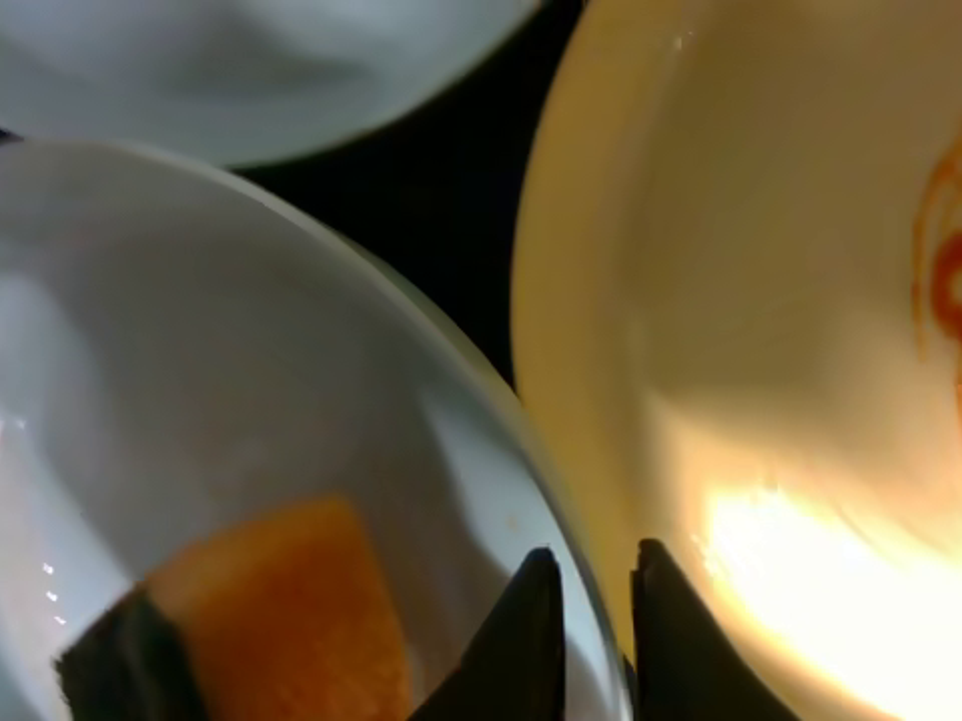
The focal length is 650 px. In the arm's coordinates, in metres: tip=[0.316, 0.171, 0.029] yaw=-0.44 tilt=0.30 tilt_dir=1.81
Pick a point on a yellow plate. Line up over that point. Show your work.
Yellow plate: at (846, 241)
Where the gripper would land: (603, 526)
Gap right in the picture ≈ 0.038 m
Gap up in the picture ≈ 0.051 m
Picture right, in the arm's axes = (cos(yaw), sin(yaw)) = (cos(-0.44), sin(-0.44)) = (0.905, -0.426)
Picture up, in the arm's axes = (-sin(yaw), cos(yaw)) = (0.426, 0.905)
Move = gap right × picture right + gap up × picture up = 0.038 × (0.905, -0.426) + 0.051 × (0.426, 0.905) = (0.056, 0.030) m
New position = tip + move = (0.316, 0.171) + (0.056, 0.030) = (0.372, 0.201) m
Distance to move = √(0.056² + 0.030²) = 0.064 m
Lined up before the move (within 0.02 m)? 0.064 ≥ 0.02, so no
